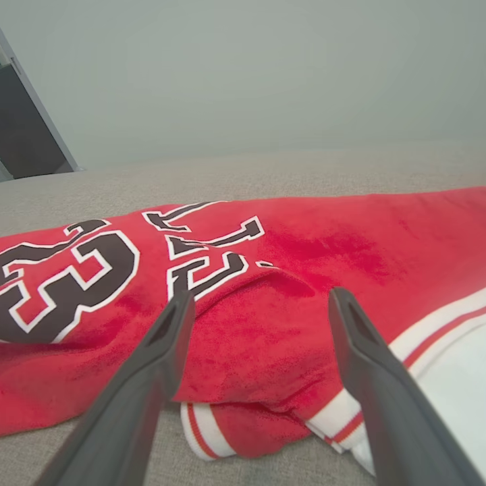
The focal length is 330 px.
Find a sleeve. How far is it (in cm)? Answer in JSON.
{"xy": [231, 429], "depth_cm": 13.4}
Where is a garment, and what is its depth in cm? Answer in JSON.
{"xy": [24, 309], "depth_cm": 15.6}
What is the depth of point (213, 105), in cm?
64.4
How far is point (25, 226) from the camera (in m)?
0.346
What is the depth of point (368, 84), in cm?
54.7
